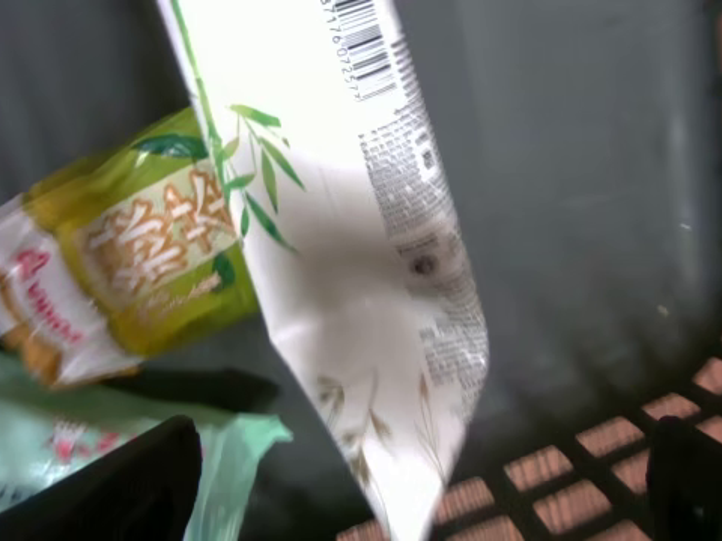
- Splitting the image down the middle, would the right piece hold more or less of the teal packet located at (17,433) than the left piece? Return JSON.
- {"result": "less"}
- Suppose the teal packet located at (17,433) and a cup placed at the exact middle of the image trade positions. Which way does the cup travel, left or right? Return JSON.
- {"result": "left"}
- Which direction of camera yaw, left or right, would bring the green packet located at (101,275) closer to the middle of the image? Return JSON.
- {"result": "left"}
